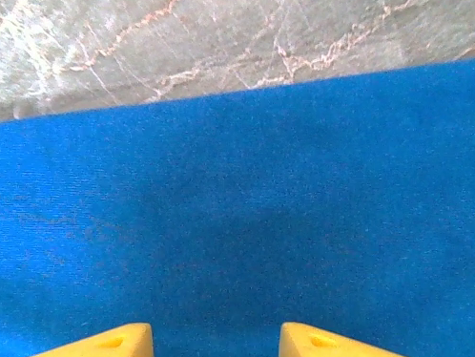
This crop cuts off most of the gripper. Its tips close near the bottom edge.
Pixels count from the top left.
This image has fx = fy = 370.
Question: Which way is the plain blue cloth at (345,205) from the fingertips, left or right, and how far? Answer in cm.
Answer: 3.3 right

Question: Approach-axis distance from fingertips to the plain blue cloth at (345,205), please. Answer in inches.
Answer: 0.6

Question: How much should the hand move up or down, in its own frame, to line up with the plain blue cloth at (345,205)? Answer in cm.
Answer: 3.0 up

